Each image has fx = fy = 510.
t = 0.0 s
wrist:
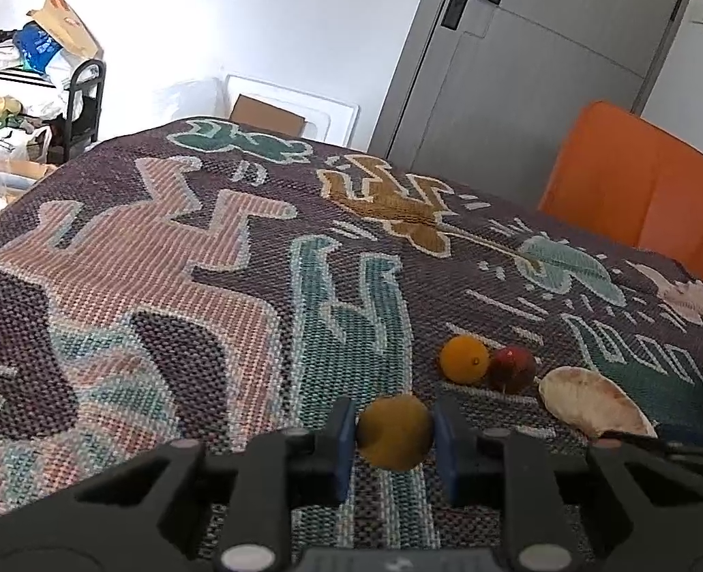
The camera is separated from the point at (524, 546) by 6 centimetres.
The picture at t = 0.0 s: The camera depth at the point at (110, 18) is 147 centimetres.
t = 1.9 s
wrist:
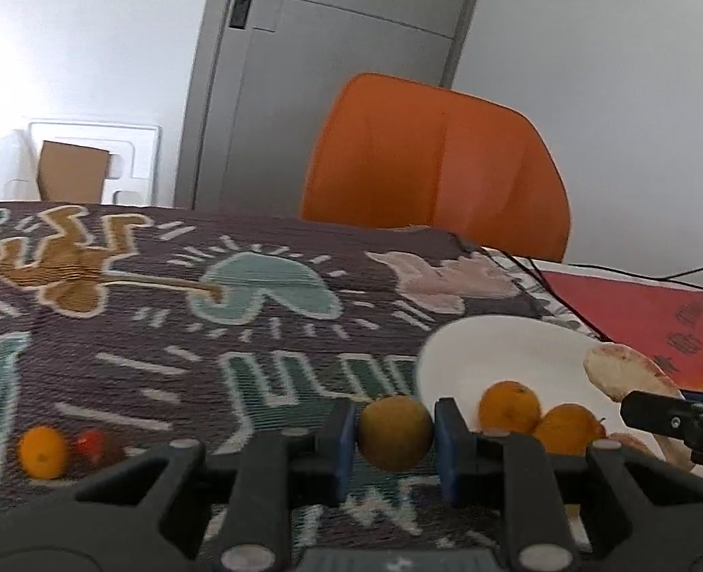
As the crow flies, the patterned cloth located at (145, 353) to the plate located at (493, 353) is 22 centimetres.
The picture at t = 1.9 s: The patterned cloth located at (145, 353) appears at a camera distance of 29 centimetres.
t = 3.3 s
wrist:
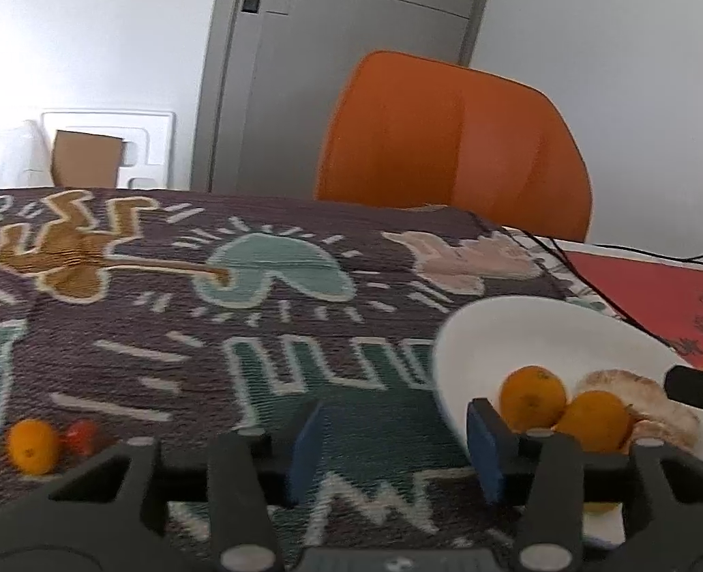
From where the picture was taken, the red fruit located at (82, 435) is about 18 centimetres away.
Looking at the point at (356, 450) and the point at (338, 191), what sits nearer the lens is the point at (356, 450).
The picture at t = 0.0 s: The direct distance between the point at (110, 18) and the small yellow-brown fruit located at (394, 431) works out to 188 centimetres.
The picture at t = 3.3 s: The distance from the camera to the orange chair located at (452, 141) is 79 centimetres.
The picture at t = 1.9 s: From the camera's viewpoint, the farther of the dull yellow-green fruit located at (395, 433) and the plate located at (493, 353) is the plate.
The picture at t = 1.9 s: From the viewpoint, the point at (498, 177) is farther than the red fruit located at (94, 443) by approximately 64 centimetres.
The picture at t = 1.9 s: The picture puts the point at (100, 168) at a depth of 146 centimetres.
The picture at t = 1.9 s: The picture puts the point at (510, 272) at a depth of 51 centimetres.
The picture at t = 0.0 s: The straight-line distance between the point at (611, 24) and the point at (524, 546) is 187 centimetres.
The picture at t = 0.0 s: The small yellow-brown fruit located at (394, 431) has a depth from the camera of 13 centimetres.
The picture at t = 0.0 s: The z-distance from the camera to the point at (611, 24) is 143 centimetres.
